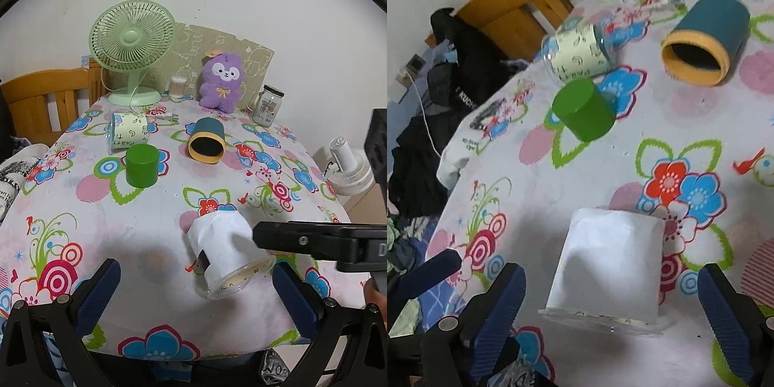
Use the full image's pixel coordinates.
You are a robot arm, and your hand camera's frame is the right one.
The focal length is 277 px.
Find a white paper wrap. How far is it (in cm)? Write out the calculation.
Position in the image: (608, 270)
Endpoints: (603, 326), (616, 210)
Size in pixels = √((616 - 603)² + (326 - 210)²) = 117 px
True size ≈ 6.5 cm
Distance from the camera = focal length · true size / size in pixels = 277 · 6.5 / 117 = 15.4 cm
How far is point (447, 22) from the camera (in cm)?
70.2
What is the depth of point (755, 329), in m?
0.070
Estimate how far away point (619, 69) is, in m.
0.320
